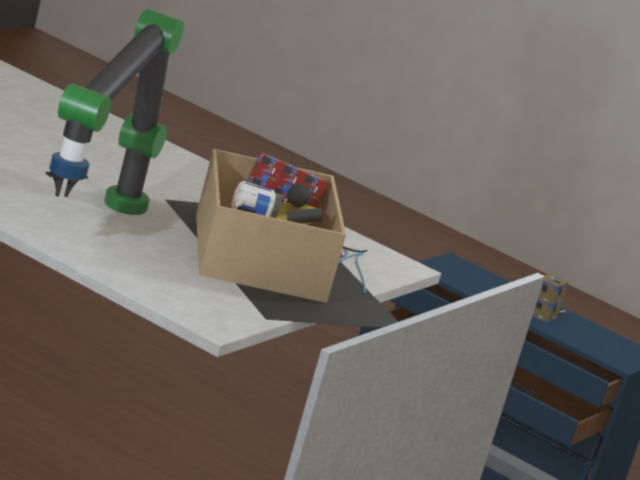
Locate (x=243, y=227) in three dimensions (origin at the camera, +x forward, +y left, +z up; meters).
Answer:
(4.973, 0.172, 0.028)

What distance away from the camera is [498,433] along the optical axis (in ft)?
21.865

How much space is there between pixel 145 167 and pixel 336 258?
1.797ft

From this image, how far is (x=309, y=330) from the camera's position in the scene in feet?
24.337

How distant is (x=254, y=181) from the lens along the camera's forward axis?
5.259 metres

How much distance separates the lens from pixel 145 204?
526.5cm

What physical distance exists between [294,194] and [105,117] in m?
0.601

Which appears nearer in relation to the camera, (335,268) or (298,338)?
(335,268)

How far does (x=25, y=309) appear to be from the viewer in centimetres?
696.9

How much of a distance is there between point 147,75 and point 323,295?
65.3cm

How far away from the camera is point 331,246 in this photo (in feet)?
16.418

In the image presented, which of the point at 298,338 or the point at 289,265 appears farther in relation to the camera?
the point at 298,338

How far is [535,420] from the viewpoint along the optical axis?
6348 mm

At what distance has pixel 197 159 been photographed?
5.760 metres

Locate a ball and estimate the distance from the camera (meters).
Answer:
[298, 195], 5.213 meters

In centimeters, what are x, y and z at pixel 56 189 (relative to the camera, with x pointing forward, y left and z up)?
(482.9, 57.5, 11.0)

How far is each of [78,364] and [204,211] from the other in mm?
1626

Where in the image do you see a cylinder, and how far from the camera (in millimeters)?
[304, 215], 5098 millimeters
